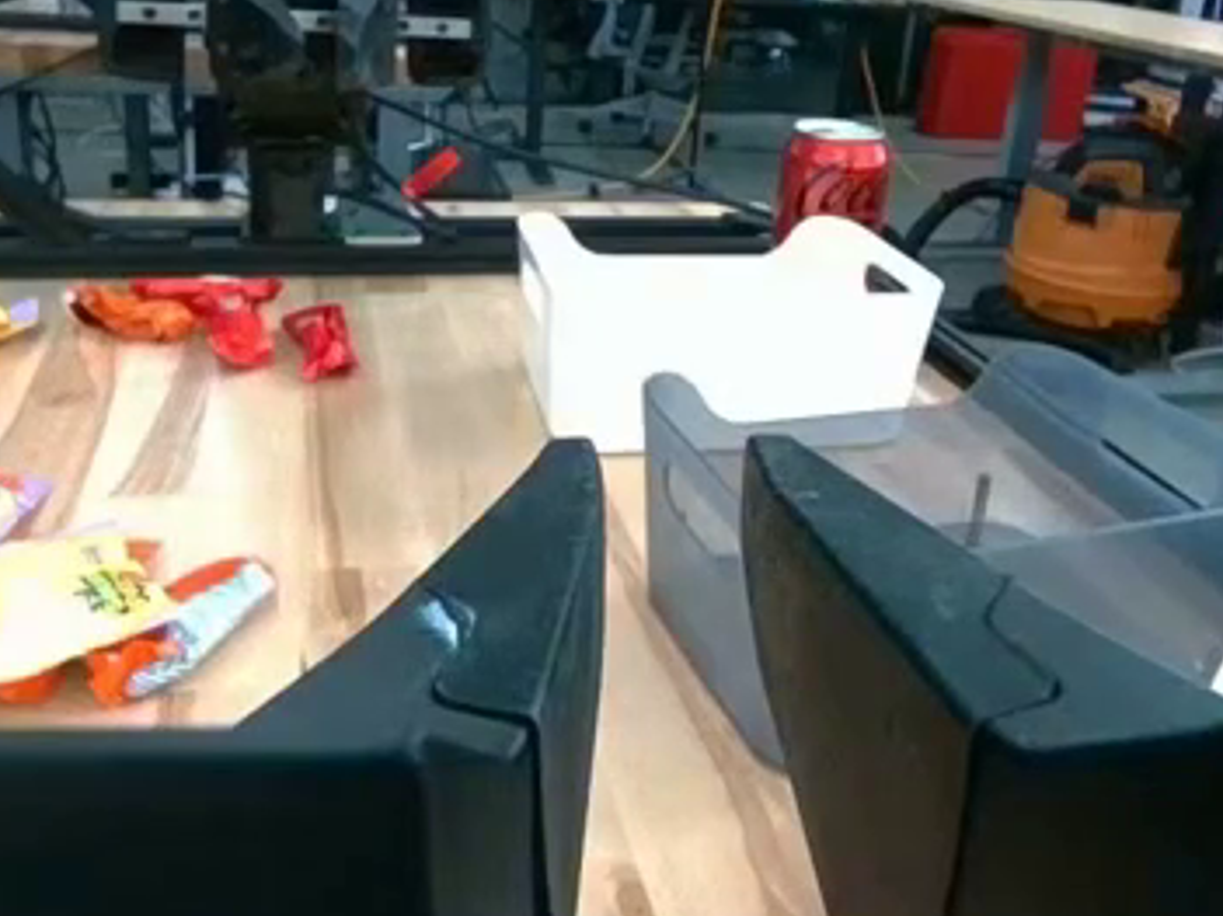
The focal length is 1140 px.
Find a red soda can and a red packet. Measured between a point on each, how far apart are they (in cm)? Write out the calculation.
Red soda can: at (841, 151), depth ≈ 66.5 cm
Red packet: at (311, 325), depth ≈ 61.4 cm
Offset across the image ≈ 31.4 cm
Depth offset = 66.5 − 61.4 = 5.1 cm
Distance = √(offset across the image² + depth offset²) = √(31.4² + 5.1²) = 31.8 cm
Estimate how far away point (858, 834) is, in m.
0.078
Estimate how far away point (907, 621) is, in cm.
7.0
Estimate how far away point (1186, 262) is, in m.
2.978
